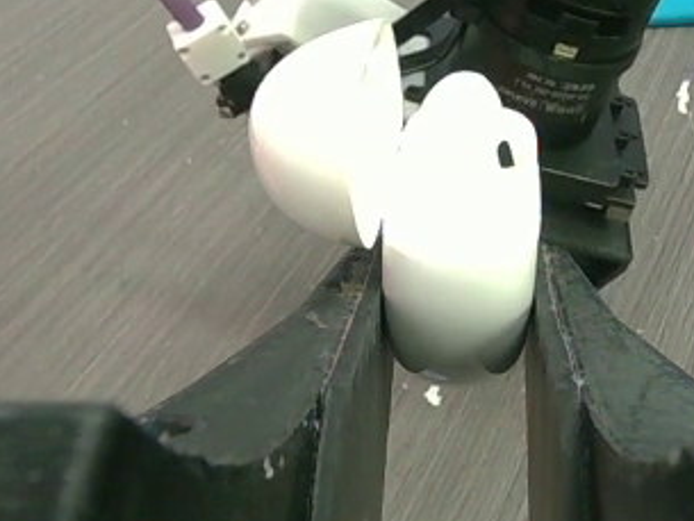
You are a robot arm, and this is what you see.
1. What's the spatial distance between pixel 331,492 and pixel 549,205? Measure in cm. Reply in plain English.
The segment joining pixel 331,492 and pixel 549,205 has a length of 23.6 centimeters.
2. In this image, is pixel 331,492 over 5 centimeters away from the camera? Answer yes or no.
yes
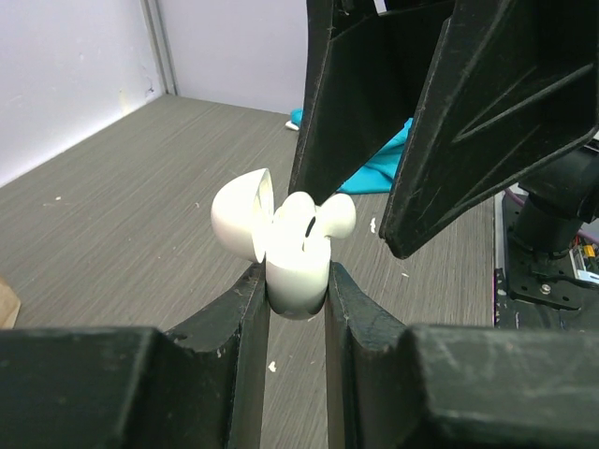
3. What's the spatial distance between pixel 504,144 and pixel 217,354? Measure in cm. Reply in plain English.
The segment joining pixel 504,144 and pixel 217,354 has a length of 11.0 centimeters.
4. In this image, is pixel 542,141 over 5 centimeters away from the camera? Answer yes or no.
yes
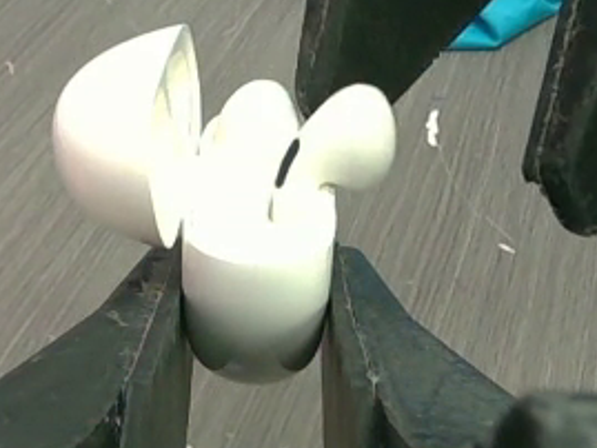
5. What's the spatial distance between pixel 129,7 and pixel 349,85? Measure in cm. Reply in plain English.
The segment joining pixel 129,7 and pixel 349,85 has a length of 45.1 centimeters.
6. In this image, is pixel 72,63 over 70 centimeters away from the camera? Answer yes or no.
no
